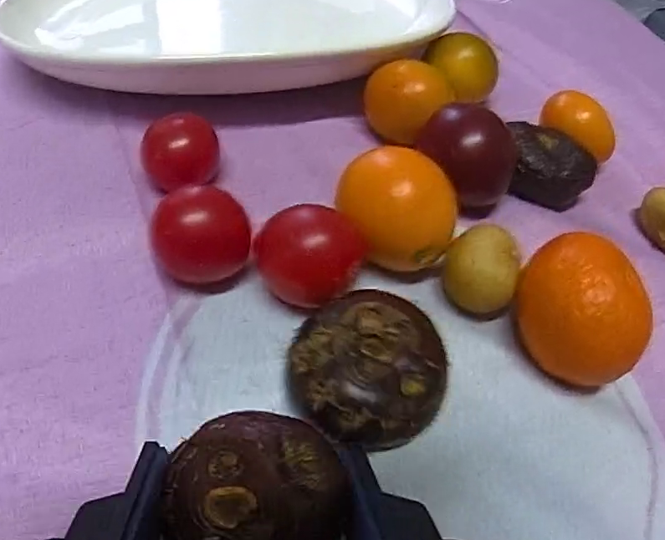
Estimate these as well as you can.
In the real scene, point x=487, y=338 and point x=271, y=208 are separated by 8.4 cm, point to point.
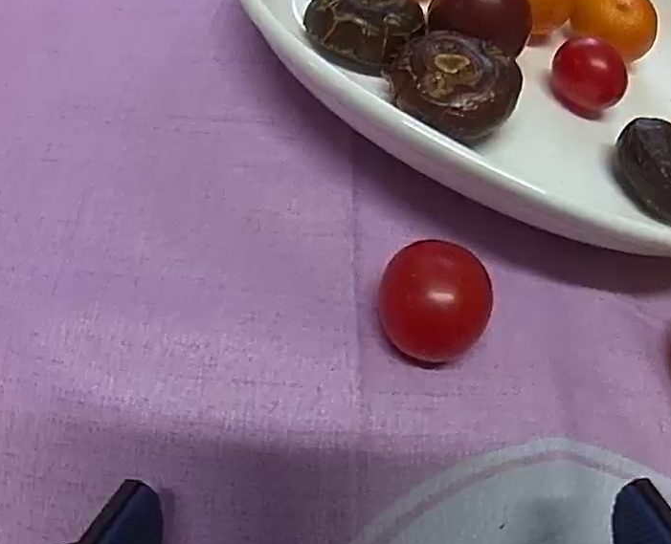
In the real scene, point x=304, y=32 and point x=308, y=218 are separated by 7.9 cm, point to point.
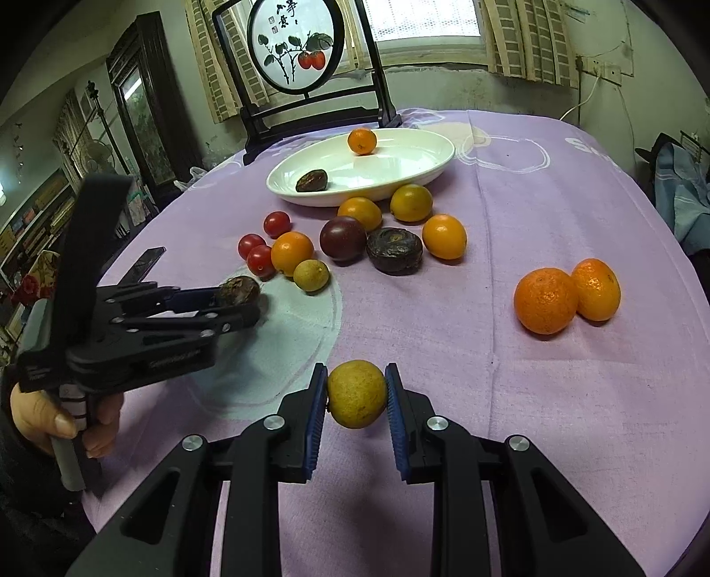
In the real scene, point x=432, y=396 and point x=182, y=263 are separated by 34.0 cm, point to point.
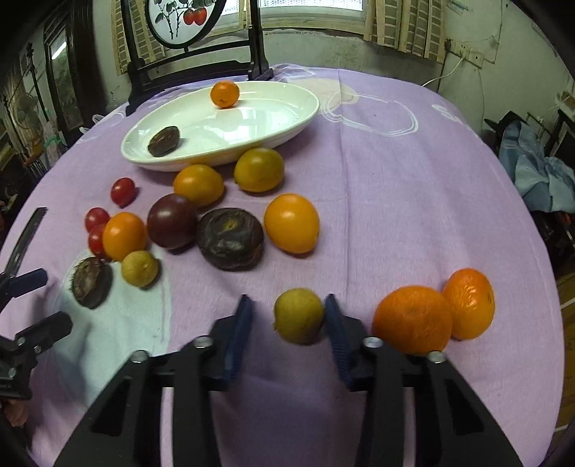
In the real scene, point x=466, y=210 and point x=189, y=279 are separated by 24.3 cm, point to point.
